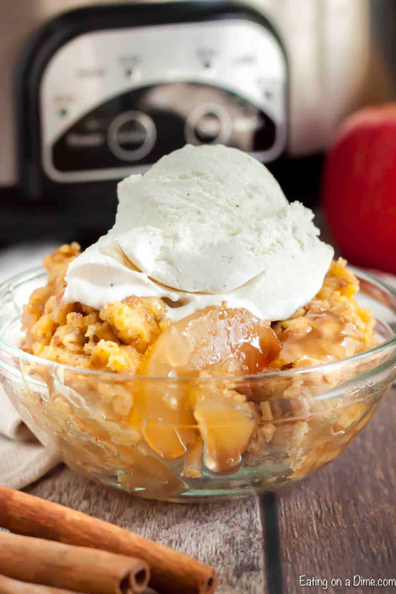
1. Let me know the length of the crock pot control panel near (159, 96). Measure in millimeters. Reply in plain English.
Around 120 mm, longest side.
2. How long is the scoop of vanilla ice cream near (206, 240), in millimeters? Reply in plain English.
It's 85 mm long.
3. depth check: the crock pot control panel near (159, 96) vs the scoop of vanilla ice cream near (206, 240), which is farther
Reply in plain English.
Probably the crock pot control panel.
